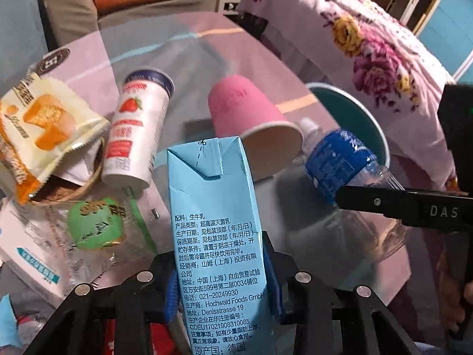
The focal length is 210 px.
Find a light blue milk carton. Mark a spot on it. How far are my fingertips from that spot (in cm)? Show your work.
Where the fingertips would meet: at (222, 241), depth ≈ 13.1 cm
Light blue milk carton: at (218, 223), depth ≈ 8.8 cm
Ahead = object depth − fingertip depth = 8.8 − 13.1 = -4.3 cm
Right of the fingertips ≈ -0.1 cm
Down from the fingertips ≈ -1.9 cm
Straight-line distance = √(ahead² + right² + down²) = √((-4.3)² + (-0.1)² + (-1.9)²) = 4.7 cm
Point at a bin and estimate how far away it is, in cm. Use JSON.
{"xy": [348, 107], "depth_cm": 38.9}
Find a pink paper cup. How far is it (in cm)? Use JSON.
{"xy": [249, 114], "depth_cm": 14.5}
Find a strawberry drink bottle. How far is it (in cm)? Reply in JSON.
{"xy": [136, 127], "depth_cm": 15.5}
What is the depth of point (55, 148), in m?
0.135
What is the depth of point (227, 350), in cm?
7.1
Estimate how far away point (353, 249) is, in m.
0.186
